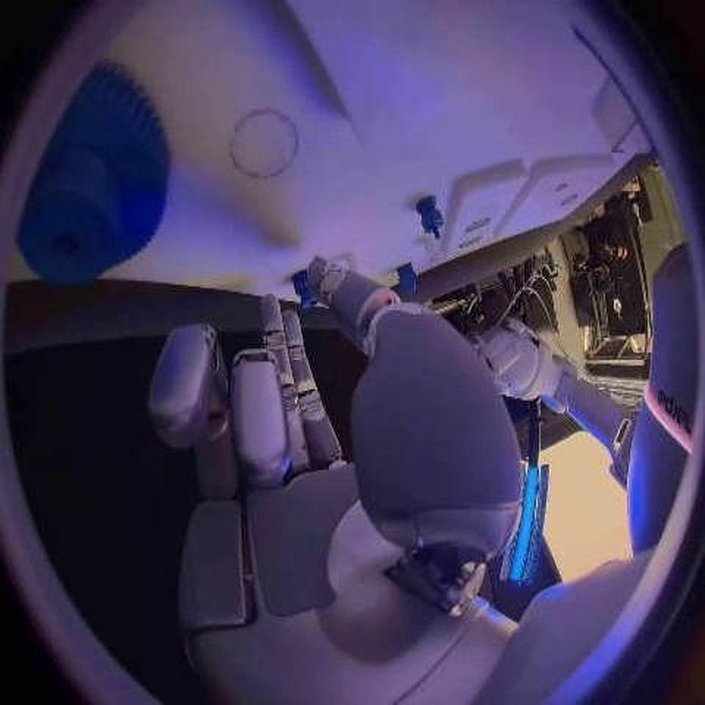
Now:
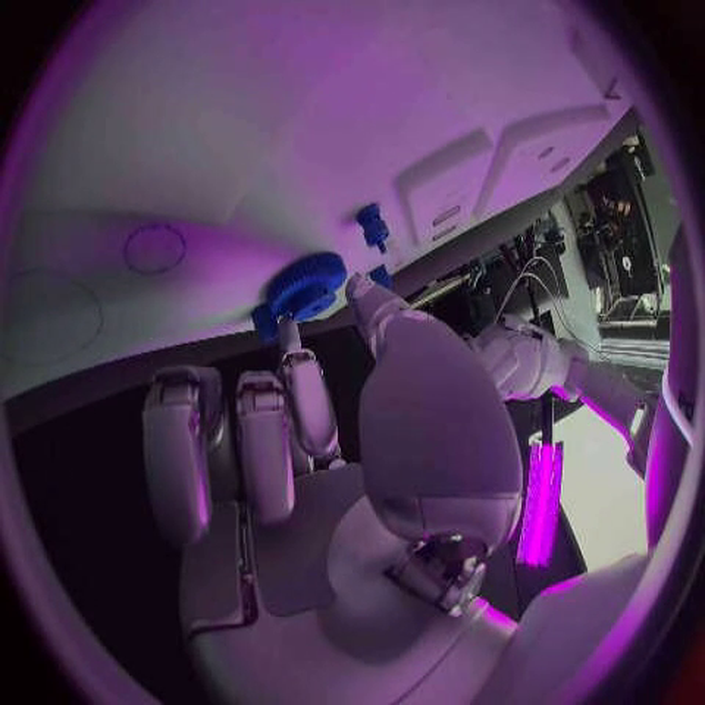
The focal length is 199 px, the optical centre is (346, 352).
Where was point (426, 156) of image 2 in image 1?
[481, 169]
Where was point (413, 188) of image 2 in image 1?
[468, 191]
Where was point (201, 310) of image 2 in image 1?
[257, 252]
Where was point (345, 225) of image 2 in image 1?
[407, 210]
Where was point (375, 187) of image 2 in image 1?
[438, 182]
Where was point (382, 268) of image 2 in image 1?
[409, 266]
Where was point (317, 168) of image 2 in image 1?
[418, 148]
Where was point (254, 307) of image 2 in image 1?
[298, 271]
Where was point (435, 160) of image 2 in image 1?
[486, 174]
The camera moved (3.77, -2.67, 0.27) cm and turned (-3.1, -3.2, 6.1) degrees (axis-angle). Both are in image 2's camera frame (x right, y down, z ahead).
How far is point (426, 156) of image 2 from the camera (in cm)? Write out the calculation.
Match in image 1: (481, 169)
Lens distortion: too large to triangulate
Depth by eye ~ 7.1 cm
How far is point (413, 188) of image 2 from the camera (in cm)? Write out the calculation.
Match in image 1: (468, 191)
Lens distortion: too large to triangulate
Depth by eye ~ 8.4 cm
